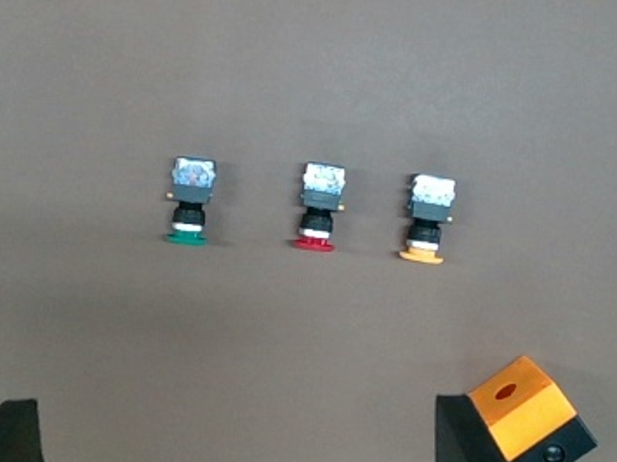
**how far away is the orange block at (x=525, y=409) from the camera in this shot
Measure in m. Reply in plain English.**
The scene depth at the orange block at (x=525, y=409) is 0.569 m.

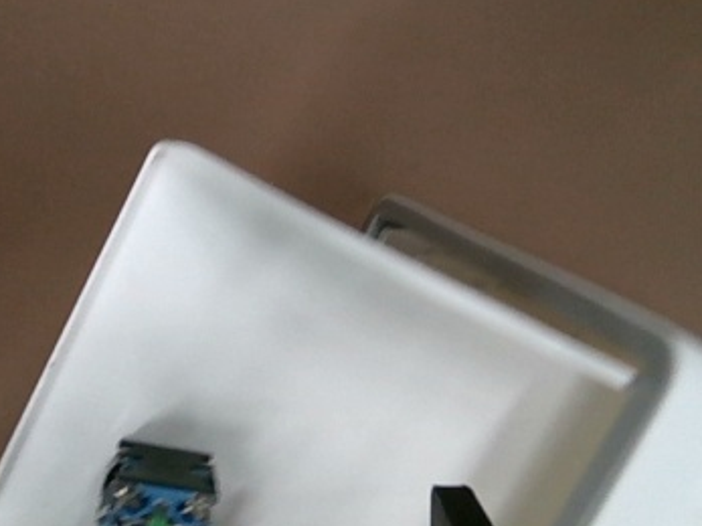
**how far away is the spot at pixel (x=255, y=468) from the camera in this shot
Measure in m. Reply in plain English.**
The scene depth at the spot at pixel (x=255, y=468) is 0.273 m.

